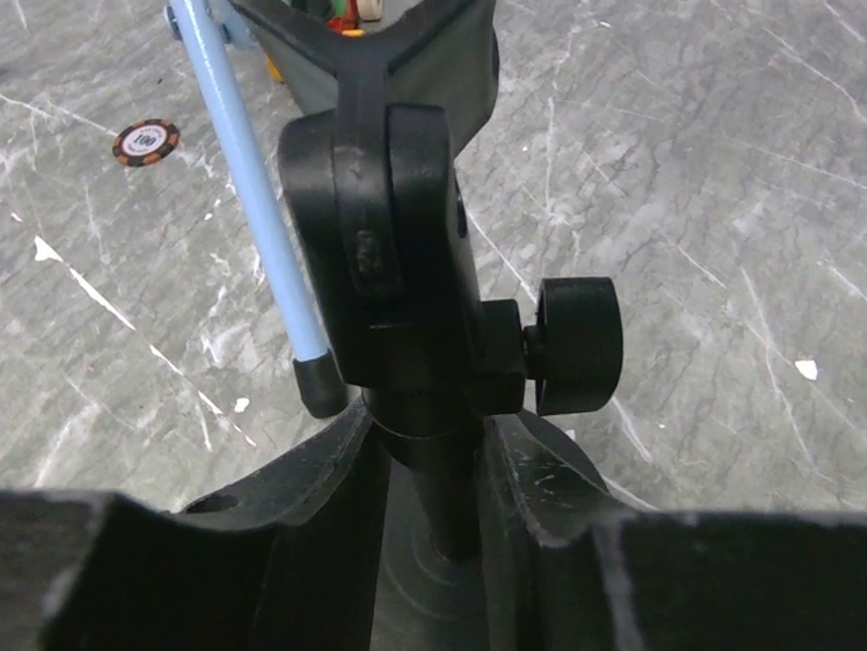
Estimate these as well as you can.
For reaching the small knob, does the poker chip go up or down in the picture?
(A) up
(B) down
B

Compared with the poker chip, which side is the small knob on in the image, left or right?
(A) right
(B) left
A

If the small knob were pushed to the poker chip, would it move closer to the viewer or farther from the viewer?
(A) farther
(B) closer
A

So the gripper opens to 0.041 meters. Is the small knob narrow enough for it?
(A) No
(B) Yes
B

